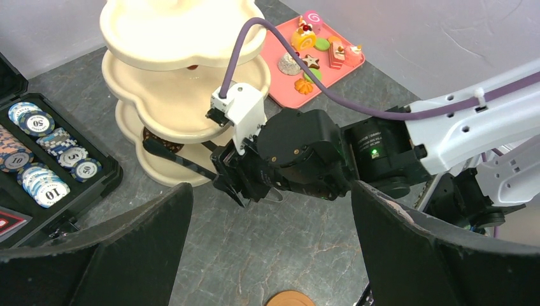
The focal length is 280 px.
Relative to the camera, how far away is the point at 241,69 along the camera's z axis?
44.3 centimetres

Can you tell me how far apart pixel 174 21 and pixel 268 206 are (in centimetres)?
31.2

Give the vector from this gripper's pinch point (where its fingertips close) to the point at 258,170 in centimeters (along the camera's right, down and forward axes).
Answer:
(-1.8, 0.2, 18.7)

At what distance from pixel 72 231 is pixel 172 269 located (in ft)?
1.196

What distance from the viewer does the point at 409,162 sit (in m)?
0.250

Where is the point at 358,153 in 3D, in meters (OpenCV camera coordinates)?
(0.088, 0.000, 0.286)

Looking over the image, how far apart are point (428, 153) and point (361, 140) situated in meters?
0.064

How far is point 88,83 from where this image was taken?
1.749 ft

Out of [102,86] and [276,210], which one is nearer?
[276,210]

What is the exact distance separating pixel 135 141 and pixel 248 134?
0.253 m

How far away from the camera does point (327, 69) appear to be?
0.678 meters

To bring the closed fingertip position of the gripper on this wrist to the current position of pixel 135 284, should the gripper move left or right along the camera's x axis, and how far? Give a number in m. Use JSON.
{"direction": "left", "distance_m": 0.042}

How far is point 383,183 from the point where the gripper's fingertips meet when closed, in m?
0.160

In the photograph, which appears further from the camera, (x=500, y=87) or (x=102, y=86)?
(x=102, y=86)

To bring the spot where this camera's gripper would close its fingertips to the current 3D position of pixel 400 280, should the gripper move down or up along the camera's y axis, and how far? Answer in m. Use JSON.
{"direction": "down", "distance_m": 0.024}

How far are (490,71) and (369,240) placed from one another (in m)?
0.682

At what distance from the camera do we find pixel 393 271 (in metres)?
0.097

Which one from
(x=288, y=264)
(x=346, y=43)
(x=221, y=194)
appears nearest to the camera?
(x=288, y=264)

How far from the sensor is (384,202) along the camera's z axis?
10.8 centimetres

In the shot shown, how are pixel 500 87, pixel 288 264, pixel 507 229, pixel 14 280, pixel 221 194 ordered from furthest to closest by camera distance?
pixel 507 229 → pixel 221 194 → pixel 288 264 → pixel 500 87 → pixel 14 280

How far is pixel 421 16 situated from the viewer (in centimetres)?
62.1

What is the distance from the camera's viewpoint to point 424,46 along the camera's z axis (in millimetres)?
654

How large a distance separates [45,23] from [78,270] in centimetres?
64.3

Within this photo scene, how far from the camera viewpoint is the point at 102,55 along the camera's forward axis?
0.572 metres

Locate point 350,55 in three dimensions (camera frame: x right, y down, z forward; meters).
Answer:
(0.190, -0.245, 0.686)

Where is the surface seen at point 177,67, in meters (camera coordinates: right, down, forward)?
(-0.100, -0.090, 0.284)
